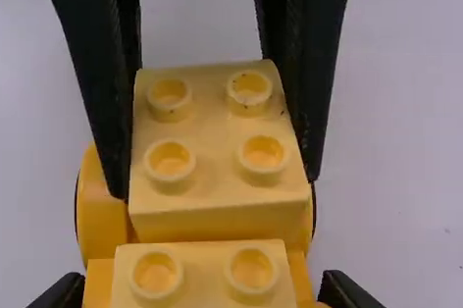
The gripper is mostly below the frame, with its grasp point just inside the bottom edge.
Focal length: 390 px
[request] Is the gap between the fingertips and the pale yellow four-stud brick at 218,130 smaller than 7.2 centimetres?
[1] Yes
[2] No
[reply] [1] Yes
